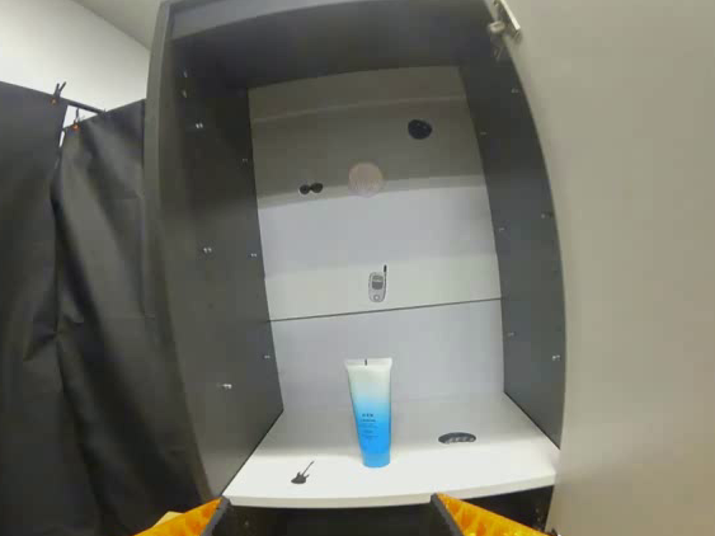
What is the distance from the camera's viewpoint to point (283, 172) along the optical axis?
629 millimetres

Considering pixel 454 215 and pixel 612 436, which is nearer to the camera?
pixel 612 436

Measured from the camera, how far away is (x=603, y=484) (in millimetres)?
232

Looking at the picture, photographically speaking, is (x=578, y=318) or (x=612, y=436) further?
(x=578, y=318)

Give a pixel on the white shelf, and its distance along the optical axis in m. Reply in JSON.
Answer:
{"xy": [400, 469], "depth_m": 0.375}

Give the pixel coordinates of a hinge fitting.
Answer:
(503, 17)

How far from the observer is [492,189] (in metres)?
0.568

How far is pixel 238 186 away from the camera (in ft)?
1.805

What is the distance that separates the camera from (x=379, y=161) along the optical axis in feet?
2.038

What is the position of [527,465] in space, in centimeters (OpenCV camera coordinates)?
(17.3, 21.6, 34.2)

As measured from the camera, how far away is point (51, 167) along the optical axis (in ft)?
3.144

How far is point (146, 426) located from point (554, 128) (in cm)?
101.1

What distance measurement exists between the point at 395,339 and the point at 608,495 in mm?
402

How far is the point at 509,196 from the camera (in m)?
0.483

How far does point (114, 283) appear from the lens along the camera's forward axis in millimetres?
906

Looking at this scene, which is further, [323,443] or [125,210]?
[125,210]

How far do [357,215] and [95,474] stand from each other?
96.8cm

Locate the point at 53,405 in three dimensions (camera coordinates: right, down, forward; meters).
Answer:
(-0.743, 0.354, 0.764)

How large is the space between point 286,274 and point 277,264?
22 millimetres
